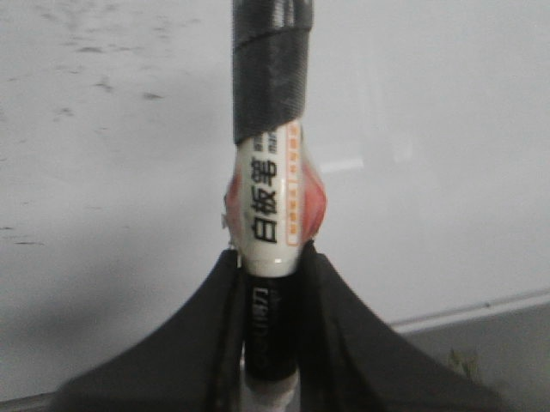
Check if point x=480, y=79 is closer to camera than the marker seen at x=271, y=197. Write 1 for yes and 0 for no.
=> 0
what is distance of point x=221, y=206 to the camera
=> 25.3 centimeters
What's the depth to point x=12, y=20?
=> 17.4 centimeters
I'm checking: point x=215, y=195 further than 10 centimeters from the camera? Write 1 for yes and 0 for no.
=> 1
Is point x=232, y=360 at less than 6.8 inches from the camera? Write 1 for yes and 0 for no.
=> 1
